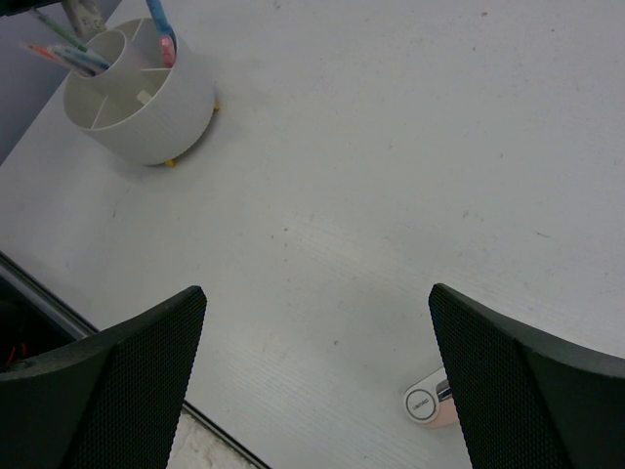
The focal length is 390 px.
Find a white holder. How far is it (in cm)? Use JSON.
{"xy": [146, 109], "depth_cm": 37.7}
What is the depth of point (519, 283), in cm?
30.7
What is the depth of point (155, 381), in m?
0.105
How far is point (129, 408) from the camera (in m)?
0.091
